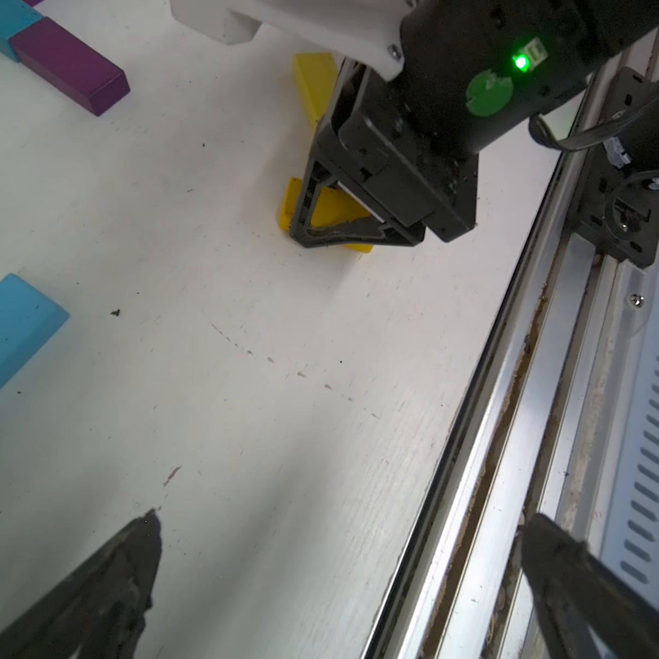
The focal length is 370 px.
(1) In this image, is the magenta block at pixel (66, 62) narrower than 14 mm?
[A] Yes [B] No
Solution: [B] No
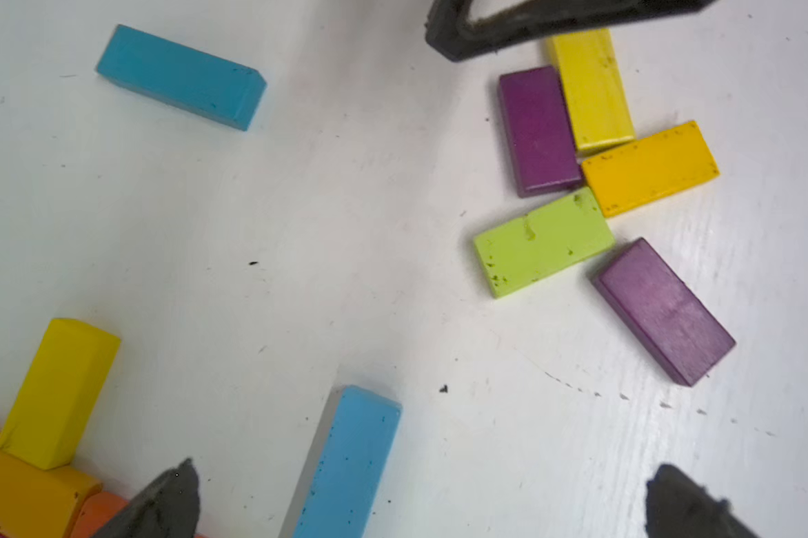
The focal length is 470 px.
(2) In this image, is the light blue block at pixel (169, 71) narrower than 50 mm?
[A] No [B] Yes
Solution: [B] Yes
